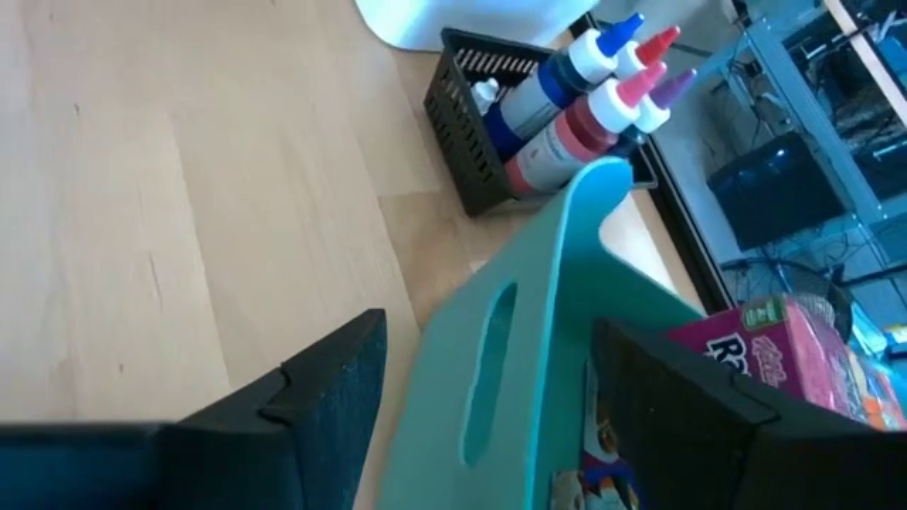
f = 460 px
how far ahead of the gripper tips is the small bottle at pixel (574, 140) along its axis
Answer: About 179 millimeters along the axis.
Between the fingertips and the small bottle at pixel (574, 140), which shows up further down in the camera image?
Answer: In the camera image, the fingertips appear further down.
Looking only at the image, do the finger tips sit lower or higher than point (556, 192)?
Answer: The finger tips are lower in the image.
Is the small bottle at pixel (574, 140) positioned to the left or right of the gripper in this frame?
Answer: Right, as far as I can tell.
